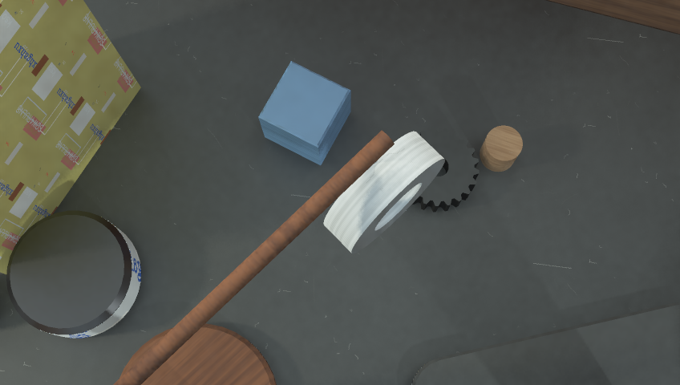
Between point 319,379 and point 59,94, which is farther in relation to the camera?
point 319,379

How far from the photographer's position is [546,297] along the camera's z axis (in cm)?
58.9

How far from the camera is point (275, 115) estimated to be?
1.888 feet

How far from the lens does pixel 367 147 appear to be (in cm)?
35.8

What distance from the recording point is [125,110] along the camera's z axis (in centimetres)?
62.8

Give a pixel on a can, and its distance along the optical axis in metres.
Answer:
(73, 274), 0.562 metres

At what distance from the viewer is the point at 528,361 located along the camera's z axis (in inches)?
22.38

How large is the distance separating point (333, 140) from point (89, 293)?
7.96 inches

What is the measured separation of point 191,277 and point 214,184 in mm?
70

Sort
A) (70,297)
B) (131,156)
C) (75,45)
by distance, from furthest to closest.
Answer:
(131,156)
(70,297)
(75,45)

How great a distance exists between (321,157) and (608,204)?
0.209 meters

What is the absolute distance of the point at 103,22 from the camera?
64.6 cm

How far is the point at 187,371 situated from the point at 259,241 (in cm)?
10.3

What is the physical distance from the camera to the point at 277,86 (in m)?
0.581

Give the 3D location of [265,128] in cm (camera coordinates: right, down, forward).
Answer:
(-5.3, -4.5, 59.7)

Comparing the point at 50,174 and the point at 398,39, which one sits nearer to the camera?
the point at 50,174

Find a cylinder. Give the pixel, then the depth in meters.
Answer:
(500, 148), 0.587 meters

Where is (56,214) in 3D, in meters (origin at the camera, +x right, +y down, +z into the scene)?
(-0.195, 0.015, 0.575)

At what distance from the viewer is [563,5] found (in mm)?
644
